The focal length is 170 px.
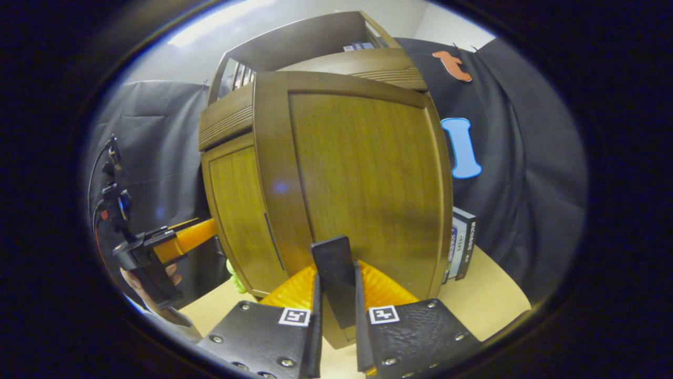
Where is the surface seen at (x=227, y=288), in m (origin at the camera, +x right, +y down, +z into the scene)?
(-0.516, 0.506, 0.547)

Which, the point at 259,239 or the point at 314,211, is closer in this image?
the point at 314,211

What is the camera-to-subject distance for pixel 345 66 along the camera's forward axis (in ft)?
0.79

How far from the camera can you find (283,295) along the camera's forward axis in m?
0.09

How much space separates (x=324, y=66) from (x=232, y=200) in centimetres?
39.2

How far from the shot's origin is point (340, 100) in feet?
0.51

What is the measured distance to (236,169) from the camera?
330 millimetres

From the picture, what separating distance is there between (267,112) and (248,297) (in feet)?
2.44

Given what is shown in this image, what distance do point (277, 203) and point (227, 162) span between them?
29.3 cm

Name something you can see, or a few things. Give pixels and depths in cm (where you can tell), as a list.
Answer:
- flat box [460,245]: 42.4 cm
- door panel [368,179]
- light wooden tabletop [489,294]

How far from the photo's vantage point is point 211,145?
1.049 ft

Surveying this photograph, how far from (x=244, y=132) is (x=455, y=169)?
812mm

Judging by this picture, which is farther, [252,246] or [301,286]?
[252,246]

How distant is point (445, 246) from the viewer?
270 mm

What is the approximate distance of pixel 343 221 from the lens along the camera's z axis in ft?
0.55

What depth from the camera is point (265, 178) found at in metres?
0.14

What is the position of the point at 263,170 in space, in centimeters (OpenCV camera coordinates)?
(-6.4, -2.3, 13.4)

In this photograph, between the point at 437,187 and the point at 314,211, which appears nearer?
the point at 314,211
